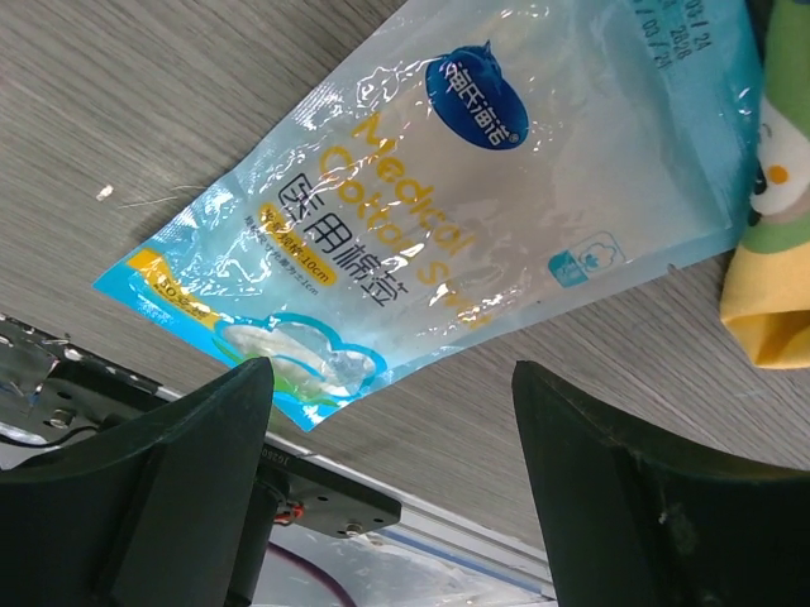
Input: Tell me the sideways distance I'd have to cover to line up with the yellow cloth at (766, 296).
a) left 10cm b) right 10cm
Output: b
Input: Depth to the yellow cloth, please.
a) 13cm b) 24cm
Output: a
